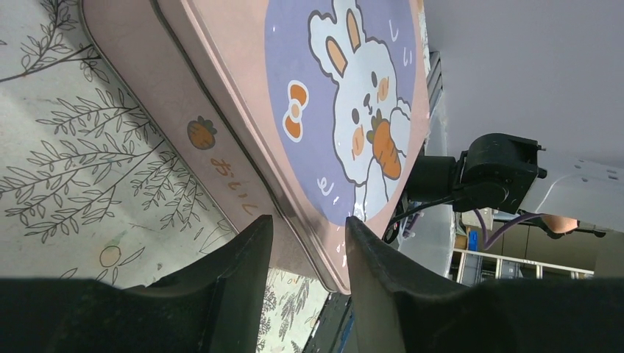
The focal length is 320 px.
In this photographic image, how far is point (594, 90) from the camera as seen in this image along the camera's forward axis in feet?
1.794

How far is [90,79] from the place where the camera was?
0.115m

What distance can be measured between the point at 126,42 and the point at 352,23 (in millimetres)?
105

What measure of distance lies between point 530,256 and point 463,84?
421.7 centimetres

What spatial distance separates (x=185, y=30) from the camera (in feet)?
0.308

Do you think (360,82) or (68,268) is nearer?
(68,268)

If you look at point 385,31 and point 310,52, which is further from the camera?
point 385,31

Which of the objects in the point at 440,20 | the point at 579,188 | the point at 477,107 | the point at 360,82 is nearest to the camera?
the point at 360,82

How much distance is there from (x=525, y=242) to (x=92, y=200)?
15.990 feet

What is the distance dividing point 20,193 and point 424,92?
0.853 ft

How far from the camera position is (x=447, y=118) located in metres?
0.696

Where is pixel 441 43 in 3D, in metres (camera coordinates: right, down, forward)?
(0.243, -0.260, 0.597)

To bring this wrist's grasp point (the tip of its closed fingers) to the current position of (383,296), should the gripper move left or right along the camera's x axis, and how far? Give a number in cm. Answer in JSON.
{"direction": "right", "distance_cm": 1.7}

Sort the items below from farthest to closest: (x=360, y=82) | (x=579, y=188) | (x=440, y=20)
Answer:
1. (x=440, y=20)
2. (x=579, y=188)
3. (x=360, y=82)

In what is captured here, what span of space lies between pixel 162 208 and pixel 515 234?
486.5cm

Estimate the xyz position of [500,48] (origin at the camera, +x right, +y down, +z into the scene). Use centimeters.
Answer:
(33.6, -23.5, 56.2)

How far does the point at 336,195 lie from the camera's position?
0.162 m

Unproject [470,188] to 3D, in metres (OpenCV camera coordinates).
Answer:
(0.173, 0.010, 0.348)

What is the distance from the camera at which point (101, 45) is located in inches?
4.44

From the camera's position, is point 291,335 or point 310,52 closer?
point 310,52

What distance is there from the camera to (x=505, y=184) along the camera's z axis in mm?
336

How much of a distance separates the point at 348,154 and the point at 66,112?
12.2cm

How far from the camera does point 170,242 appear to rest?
147mm

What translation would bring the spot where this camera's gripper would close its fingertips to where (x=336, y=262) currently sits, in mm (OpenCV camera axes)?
(14, 24, 13)

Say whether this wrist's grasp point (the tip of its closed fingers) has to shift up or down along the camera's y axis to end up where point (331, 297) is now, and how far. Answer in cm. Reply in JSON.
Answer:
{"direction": "down", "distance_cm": 8.8}

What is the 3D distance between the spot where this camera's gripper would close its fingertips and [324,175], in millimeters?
22

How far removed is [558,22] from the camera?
1.652ft
